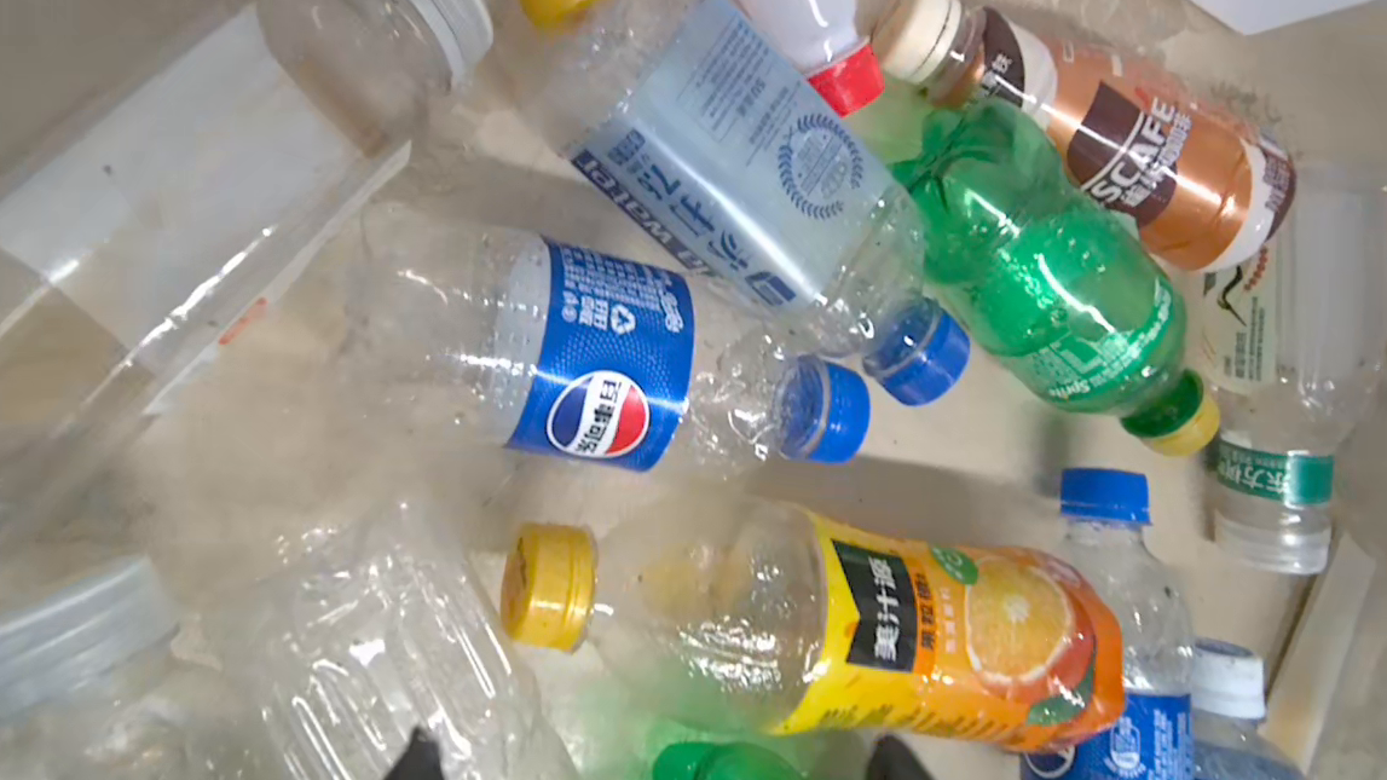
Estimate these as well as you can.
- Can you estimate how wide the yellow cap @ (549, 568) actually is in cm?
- 2.4 cm
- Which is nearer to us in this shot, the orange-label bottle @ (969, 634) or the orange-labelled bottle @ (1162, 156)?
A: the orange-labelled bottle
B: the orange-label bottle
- B
